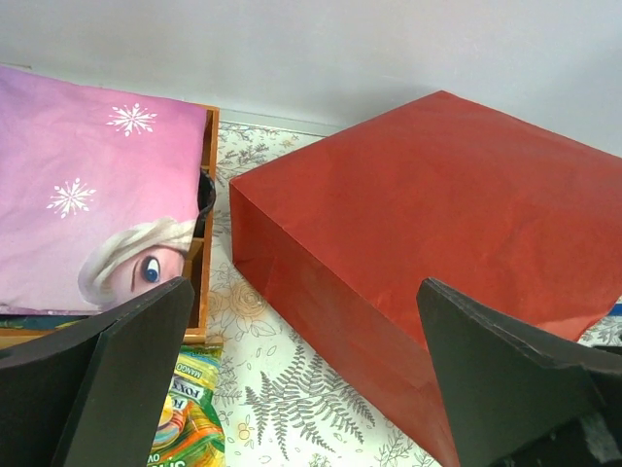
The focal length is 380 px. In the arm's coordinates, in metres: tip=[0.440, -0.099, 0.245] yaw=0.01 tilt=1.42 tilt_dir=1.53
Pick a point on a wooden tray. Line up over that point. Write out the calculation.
Wooden tray: at (199, 255)
Where the gripper would land: (232, 385)
Error right in the image ≈ -0.046 m
Error up in the image ≈ 0.108 m
Image right, in the arm's axes = (cos(yaw), sin(yaw)) = (cos(0.01), sin(0.01)) = (1.000, 0.010)
Image up, in the arm's axes = (-sin(yaw), cos(yaw)) = (-0.010, 1.000)
Move = error right · image right + error up · image up = -0.046 · (1.000, 0.010) + 0.108 · (-0.010, 1.000) = (-0.047, 0.108) m
New position = tip + move = (0.440, -0.099) + (-0.047, 0.108) = (0.393, 0.009) m
Distance to move = √((-0.047)² + 0.108²) = 0.118 m
Lined up before moving (within 0.02 m)? 0.118 ≥ 0.02, so no
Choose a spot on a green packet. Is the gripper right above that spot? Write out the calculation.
Green packet: at (189, 440)
Where the gripper would land: (232, 385)
Error right in the image ≈ -0.032 m
Error up in the image ≈ -0.046 m
Image right, in the arm's axes = (cos(yaw), sin(yaw)) = (cos(0.01), sin(0.01)) = (1.000, 0.010)
Image up, in the arm's axes = (-sin(yaw), cos(yaw)) = (-0.010, 1.000)
Move = error right · image right + error up · image up = -0.032 · (1.000, 0.010) + (-0.046) · (-0.010, 1.000) = (-0.032, -0.046) m
New position = tip + move = (0.440, -0.099) + (-0.032, -0.046) = (0.408, -0.145) m
Distance to move = √((-0.032)² + (-0.046)²) = 0.056 m
Lined up (within 0.02 m)? 0.056 ≥ 0.02, so no
